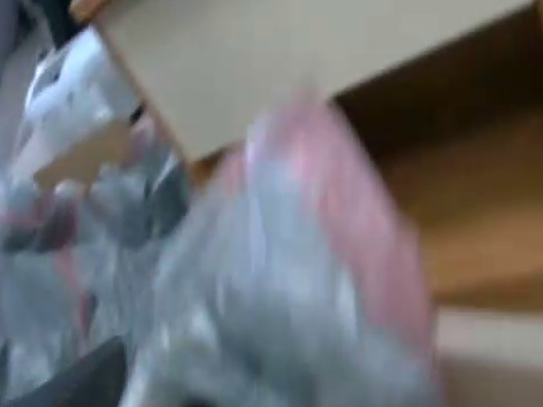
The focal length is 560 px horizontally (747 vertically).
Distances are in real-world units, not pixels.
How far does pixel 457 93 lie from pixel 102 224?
2.045 ft

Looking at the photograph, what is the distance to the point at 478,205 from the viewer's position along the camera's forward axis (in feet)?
2.111

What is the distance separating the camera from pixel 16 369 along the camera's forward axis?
71.8cm

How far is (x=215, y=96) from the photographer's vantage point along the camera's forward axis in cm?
57.9

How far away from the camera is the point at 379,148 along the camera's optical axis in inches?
32.67

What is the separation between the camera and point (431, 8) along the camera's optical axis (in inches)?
17.49

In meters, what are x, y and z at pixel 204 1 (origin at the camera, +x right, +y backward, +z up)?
(-0.057, -0.515, 0.132)

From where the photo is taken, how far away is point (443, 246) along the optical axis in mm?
645

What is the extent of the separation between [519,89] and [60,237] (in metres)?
0.713

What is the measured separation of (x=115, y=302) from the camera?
2.521 ft

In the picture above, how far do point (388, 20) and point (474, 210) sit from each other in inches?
10.12

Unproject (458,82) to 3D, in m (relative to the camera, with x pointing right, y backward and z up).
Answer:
(0.268, -0.801, 0.129)

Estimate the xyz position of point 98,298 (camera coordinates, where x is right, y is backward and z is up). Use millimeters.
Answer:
(-245, -814, -103)

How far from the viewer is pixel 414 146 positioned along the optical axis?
0.782 metres

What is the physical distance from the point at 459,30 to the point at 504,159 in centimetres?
25.6

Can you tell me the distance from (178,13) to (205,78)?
0.182 feet

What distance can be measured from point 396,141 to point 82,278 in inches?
18.86

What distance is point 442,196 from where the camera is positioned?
0.692 metres
